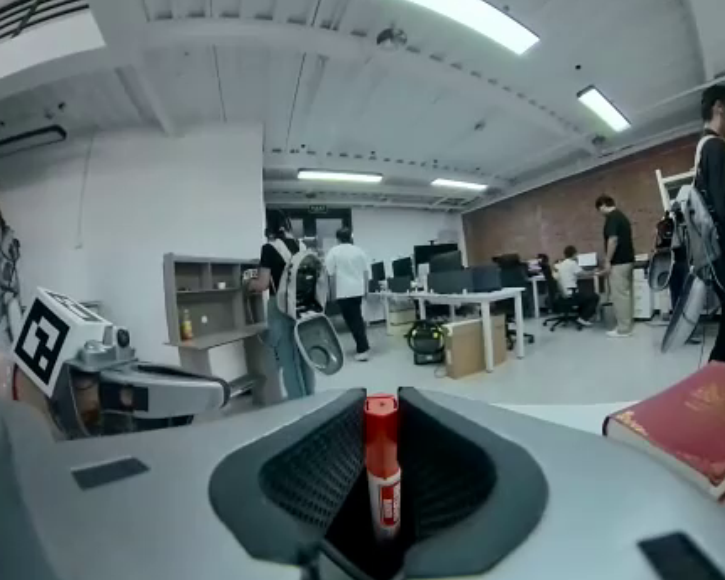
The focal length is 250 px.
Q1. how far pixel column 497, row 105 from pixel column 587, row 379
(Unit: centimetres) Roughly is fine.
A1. About 280 cm.

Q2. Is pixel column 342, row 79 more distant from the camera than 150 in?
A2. No.

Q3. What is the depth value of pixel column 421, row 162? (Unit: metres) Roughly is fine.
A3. It's about 3.77 m away.

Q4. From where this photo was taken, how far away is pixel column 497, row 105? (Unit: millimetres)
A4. That's 2052 mm.

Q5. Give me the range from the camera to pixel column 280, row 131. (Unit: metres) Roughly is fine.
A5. Approximately 2.66 m.

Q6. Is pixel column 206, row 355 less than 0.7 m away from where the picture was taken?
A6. No.

